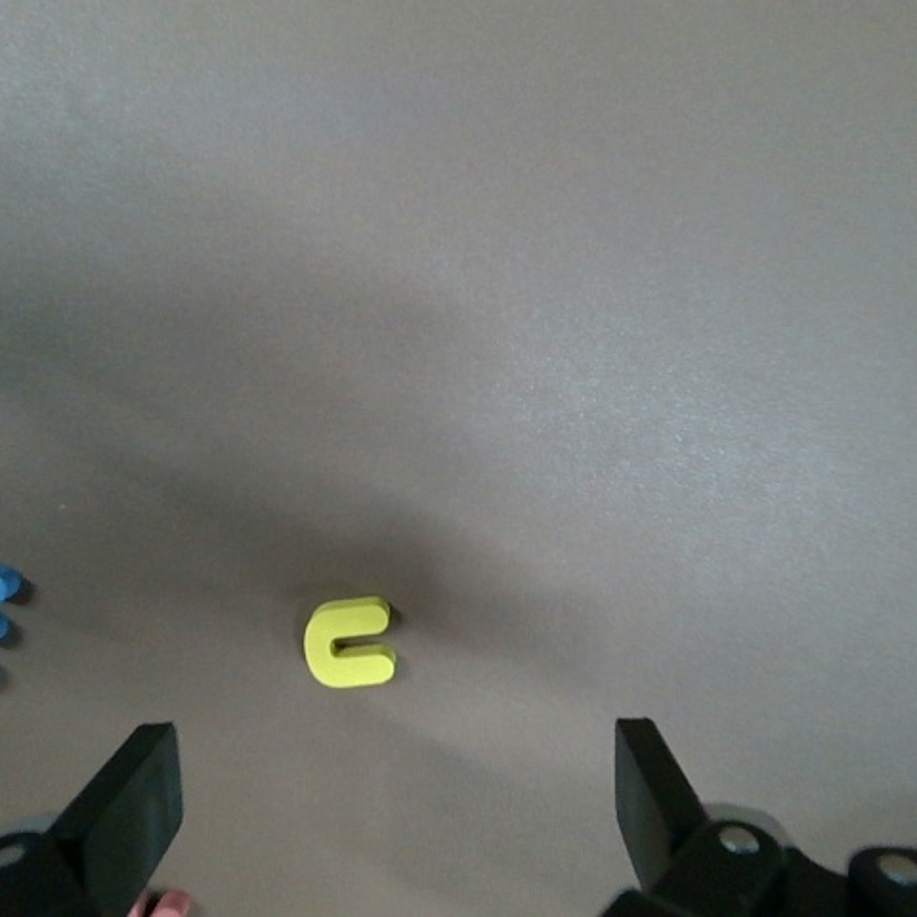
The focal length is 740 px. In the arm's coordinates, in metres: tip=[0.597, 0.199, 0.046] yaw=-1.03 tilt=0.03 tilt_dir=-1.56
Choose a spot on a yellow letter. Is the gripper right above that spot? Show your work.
Yellow letter: at (350, 640)
Going straight down, the gripper lands at: (403, 645)
Offset right in the image ≈ -0.015 m
Offset up in the image ≈ 0.002 m
Image right, in the arm's axes = (cos(yaw), sin(yaw)) = (cos(-1.03), sin(-1.03)) = (0.515, -0.857)
Image up, in the arm's axes = (-sin(yaw), cos(yaw)) = (0.857, 0.515)
Move = offset right × image right + offset up × image up = -0.015 × (0.515, -0.857) + 0.002 × (0.857, 0.515) = (-0.006, 0.014) m
New position = tip + move = (0.597, 0.199) + (-0.006, 0.014) = (0.591, 0.213) m
Distance to move = √((-0.006)² + 0.014²) = 0.015 m
Lined up (within 0.02 m)? 0.015 < 0.02, so yes
